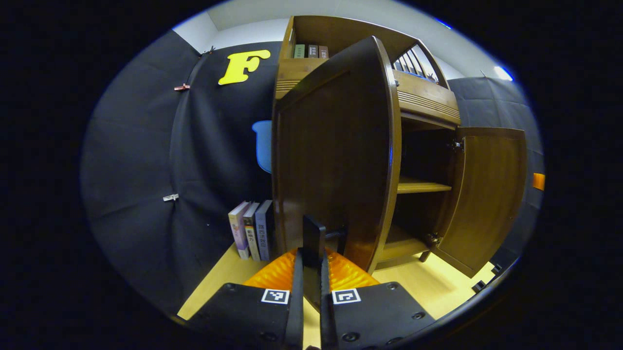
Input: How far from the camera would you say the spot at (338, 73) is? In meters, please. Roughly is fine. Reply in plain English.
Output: Estimated at 0.09 metres.
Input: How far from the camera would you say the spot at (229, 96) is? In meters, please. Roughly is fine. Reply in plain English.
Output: Estimated at 0.31 metres.
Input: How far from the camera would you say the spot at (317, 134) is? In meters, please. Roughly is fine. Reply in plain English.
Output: Estimated at 0.12 metres.
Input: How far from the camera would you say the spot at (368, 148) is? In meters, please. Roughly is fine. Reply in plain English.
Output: Estimated at 0.09 metres.
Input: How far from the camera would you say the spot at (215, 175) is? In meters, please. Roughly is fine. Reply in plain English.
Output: Estimated at 0.35 metres.
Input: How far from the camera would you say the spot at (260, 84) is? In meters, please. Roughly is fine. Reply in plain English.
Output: Estimated at 0.32 metres.
